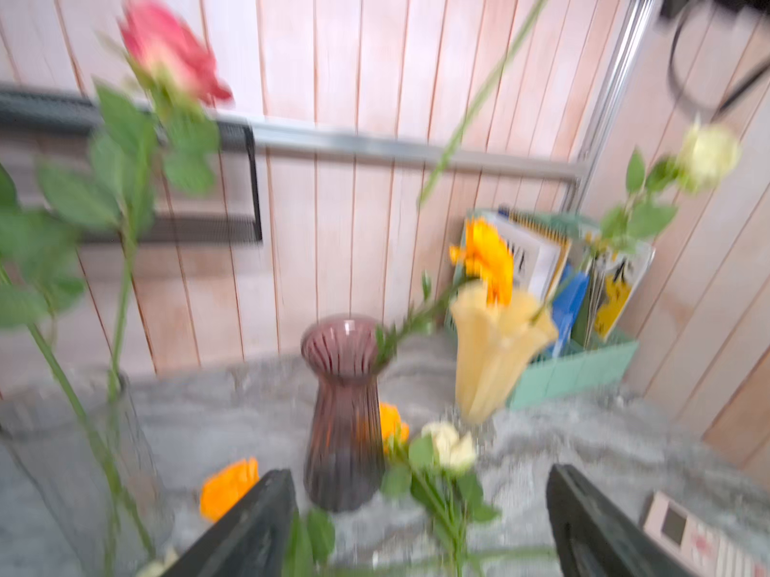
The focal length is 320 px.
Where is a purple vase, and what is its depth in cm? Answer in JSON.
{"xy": [343, 415], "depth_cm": 33.8}
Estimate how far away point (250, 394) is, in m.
0.526
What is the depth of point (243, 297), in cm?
57.8
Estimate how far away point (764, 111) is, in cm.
52.7
